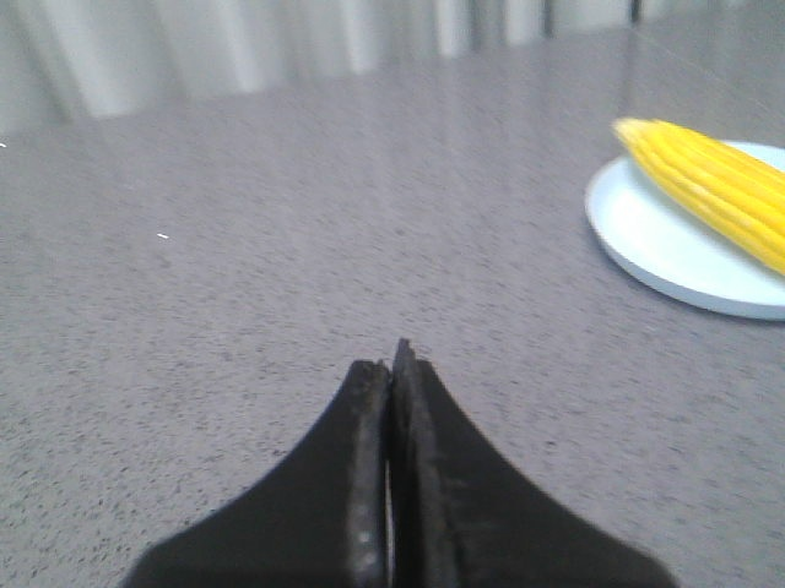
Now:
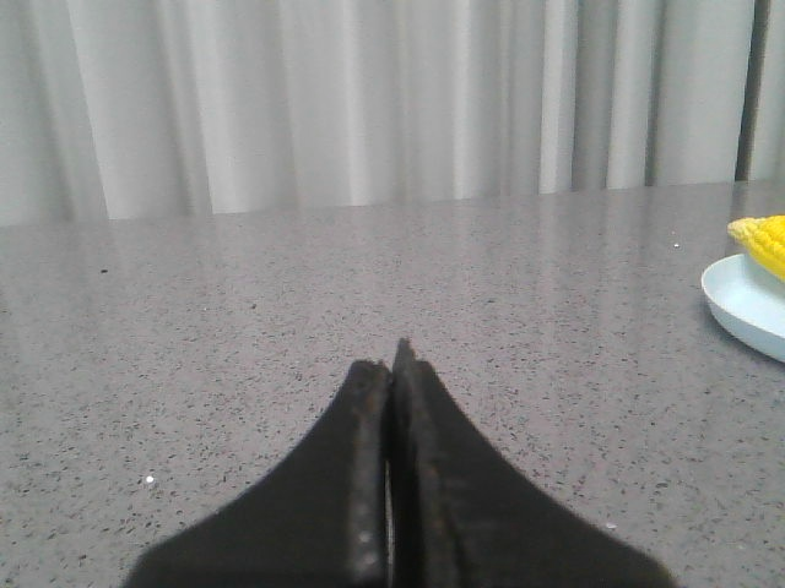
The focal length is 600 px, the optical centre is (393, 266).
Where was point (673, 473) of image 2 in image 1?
[560, 430]
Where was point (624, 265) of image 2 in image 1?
[522, 166]
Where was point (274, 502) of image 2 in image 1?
on the gripper
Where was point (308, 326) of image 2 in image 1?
[223, 288]
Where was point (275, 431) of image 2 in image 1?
[213, 433]
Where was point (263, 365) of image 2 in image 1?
[186, 349]
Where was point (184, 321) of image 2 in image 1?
[92, 295]
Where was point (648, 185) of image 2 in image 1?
[545, 35]
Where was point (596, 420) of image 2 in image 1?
[498, 378]
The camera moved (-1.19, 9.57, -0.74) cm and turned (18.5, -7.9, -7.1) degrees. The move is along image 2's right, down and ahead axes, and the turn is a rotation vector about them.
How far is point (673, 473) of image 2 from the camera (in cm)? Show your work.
Same point in image 1: (560, 430)
Lens distortion: small
Corrected for the turn = (560, 430) rotated by (-18.5, 7.9, 7.1) degrees = (651, 716)
Parallax in y = 716 - 473 = 243 px
Pixels from centre = 716 - 266 = 450 px
Depth = (focal length * move down - pixels from centre * move ahead) / parallax = (600 * 9.57 - 450 * (-0.74)) / 243 = (5742 - (-333)) / 243 = 6075 / 243 = 25.0 cm
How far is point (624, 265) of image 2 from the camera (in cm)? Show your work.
Same point in image 1: (522, 166)
Lens distortion: small
Corrected for the turn = (522, 166) rotated by (-18.5, 7.9, 7.1) degrees = (613, 384)
Parallax in y = 384 - 265 = 119 px
Pixels from centre = 384 - 266 = 118 px
Depth = (focal length * move down - pixels from centre * move ahead) / parallax = (600 * 9.57 - 118 * (-0.74)) / 119 = (5742 - (-87.32)) / 119 = 5829.32 / 119 = 49.0 cm
